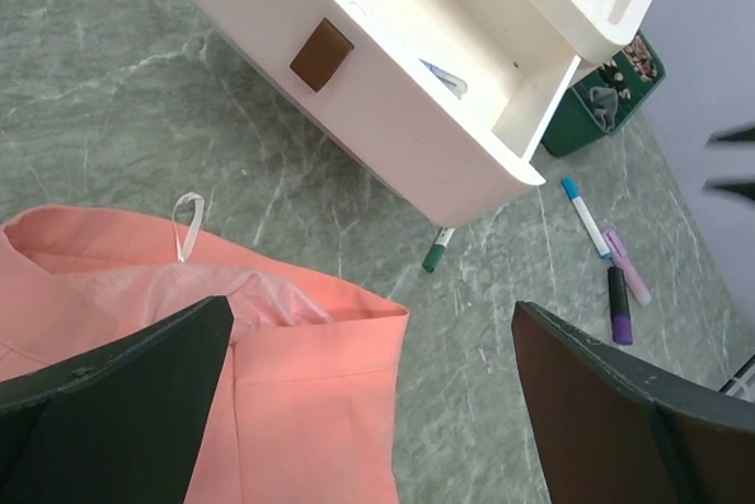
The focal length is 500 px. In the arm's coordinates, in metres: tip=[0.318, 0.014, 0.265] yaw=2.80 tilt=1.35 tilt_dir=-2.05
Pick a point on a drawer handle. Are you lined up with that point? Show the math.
Drawer handle: pixel (328, 47)
Where the gripper would land, going straight down: (198, 404)
Offset right in the image: about -0.002 m
Offset up in the image: about 0.154 m
Image right, in the arm's axes = (cos(yaw), sin(yaw)) = (cos(2.80), sin(2.80)) = (-0.942, 0.335)
Image up, in the arm's axes = (-sin(yaw), cos(yaw)) = (-0.335, -0.942)
Move = offset right * image right + offset up * image up = -0.002 * (-0.942, 0.335) + 0.154 * (-0.335, -0.942) = (-0.050, -0.146) m
Goal = tip + move = (0.318, 0.014) + (-0.050, -0.146) = (0.268, -0.132) m
Length of the move = sqrt((-0.050)^2 + (-0.146)^2) = 0.154 m
Lined up (within 0.02 m)? 0.154 >= 0.02, so no
